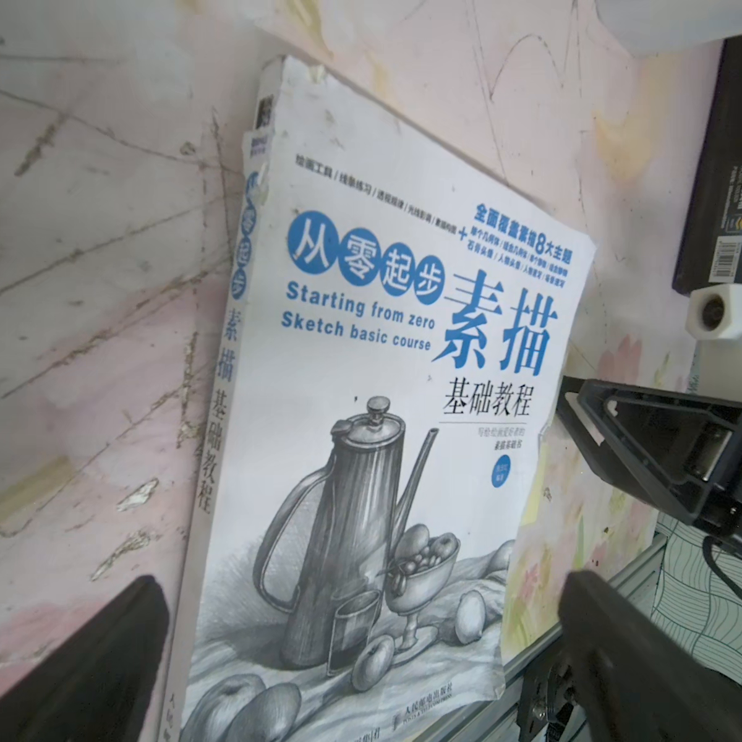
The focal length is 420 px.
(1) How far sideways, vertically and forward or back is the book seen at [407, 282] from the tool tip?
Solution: Travel 1.6 cm right, 4.0 cm up and 10.1 cm forward.
